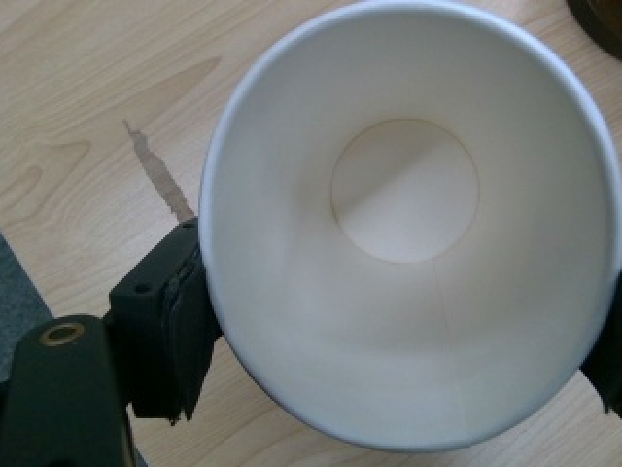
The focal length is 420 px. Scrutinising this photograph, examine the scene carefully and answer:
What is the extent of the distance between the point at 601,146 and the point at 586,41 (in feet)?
0.543

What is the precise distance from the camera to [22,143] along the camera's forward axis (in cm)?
20.1

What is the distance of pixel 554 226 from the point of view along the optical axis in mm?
86

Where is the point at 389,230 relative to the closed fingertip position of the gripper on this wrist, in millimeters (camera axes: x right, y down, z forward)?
(9, -3, 29)

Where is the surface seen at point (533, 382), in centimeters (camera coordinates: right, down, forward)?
(4.2, 2.8, 7.7)

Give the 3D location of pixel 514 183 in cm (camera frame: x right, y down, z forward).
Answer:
(4.9, -1.2, 9.9)

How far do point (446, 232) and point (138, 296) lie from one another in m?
0.097

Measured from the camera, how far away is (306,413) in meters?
0.078

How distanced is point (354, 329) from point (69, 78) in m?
0.186

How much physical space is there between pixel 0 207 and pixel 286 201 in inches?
6.42

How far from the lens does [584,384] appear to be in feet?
0.604

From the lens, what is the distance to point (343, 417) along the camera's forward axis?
0.262 ft

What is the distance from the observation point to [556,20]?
0.194 m

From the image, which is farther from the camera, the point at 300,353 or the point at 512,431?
the point at 512,431

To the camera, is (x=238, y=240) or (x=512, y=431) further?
(x=512, y=431)

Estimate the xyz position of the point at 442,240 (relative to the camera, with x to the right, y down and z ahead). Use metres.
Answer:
(0.043, 0.002, 0.135)

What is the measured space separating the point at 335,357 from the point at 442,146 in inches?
2.87

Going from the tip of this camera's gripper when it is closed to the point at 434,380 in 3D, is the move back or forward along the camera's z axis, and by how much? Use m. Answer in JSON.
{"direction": "back", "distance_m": 0.024}

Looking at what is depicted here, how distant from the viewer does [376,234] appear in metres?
0.142

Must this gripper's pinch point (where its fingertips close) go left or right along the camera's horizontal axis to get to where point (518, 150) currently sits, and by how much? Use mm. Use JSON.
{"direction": "right", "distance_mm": 30}

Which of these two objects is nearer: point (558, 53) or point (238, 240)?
point (238, 240)

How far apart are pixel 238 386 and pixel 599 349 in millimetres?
151

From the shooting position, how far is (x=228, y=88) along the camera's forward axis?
199mm

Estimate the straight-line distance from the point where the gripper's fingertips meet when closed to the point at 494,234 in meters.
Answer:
0.032

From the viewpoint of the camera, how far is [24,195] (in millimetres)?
200
